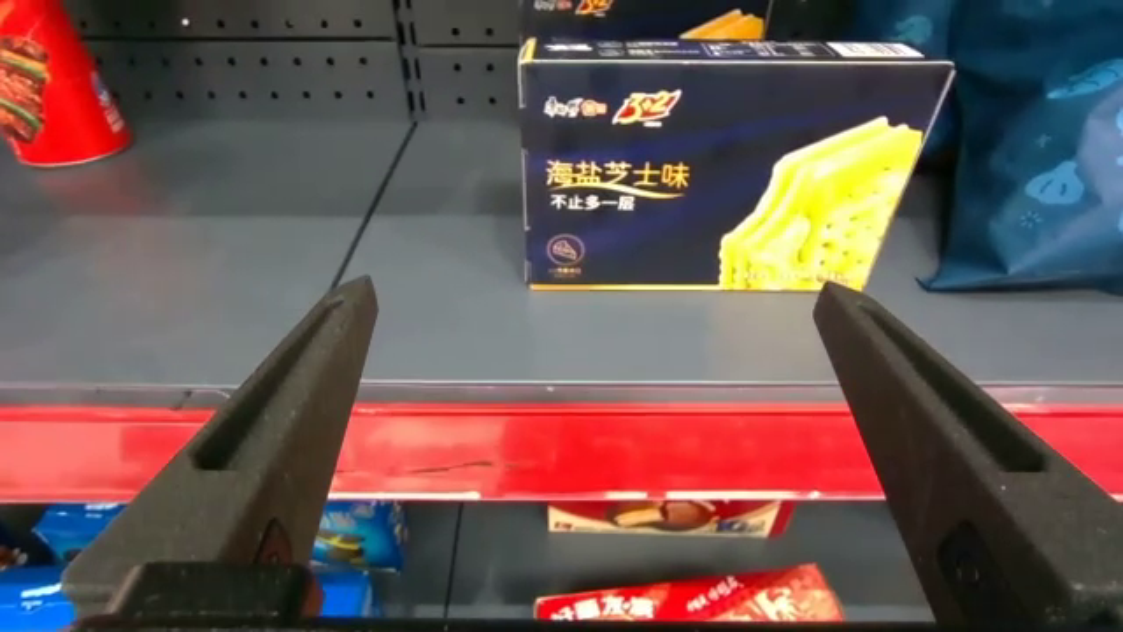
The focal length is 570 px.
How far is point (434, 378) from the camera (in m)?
0.23
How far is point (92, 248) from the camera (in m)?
0.32
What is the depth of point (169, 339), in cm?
25.6
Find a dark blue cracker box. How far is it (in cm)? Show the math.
Position in the image: (720, 151)
Edges: (524, 163), (913, 168)
Apparent size = sqrt((913 - 524)**2 + (168 - 163)**2) = 389 px
Real size ~ 16.3 cm
Distance = focal length * real size / apparent size = 570 * 16.3 / 389 = 23.9 cm
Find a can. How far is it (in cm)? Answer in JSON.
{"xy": [64, 129], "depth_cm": 38.7}
